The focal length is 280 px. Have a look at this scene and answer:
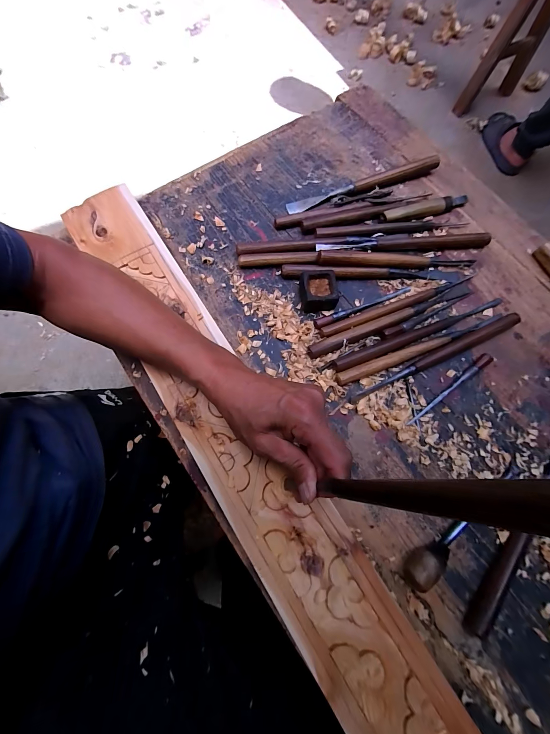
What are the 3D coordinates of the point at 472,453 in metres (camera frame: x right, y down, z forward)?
(0.237, 0.104, 0.341)

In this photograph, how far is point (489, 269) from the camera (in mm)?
413

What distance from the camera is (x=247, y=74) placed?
1322mm

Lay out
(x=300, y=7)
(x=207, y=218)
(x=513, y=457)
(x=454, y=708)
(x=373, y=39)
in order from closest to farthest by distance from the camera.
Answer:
(x=454, y=708) < (x=513, y=457) < (x=207, y=218) < (x=373, y=39) < (x=300, y=7)

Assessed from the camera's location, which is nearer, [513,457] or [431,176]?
[513,457]

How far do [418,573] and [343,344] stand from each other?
250 millimetres

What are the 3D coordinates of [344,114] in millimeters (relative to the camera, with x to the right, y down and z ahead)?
(122, -442, 498)

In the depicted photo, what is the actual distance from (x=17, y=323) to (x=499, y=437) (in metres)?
1.198

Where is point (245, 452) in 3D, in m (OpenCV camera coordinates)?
(-0.032, 0.091, 0.303)

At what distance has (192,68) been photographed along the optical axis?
4.212 ft

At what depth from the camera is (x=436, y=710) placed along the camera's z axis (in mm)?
247

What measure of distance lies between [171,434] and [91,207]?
1.092ft

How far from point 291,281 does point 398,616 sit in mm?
393

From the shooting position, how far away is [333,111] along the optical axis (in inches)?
19.71

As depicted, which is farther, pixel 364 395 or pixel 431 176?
pixel 431 176

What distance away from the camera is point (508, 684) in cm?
27.8

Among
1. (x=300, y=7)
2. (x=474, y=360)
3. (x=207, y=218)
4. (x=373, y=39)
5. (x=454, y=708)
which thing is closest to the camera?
(x=454, y=708)

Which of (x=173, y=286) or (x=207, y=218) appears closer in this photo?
(x=173, y=286)

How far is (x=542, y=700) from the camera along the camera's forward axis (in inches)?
10.83

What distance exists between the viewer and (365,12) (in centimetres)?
136.7

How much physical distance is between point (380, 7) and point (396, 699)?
7.529ft

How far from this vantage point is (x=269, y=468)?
29.9cm

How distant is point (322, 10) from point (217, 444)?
2.163 metres
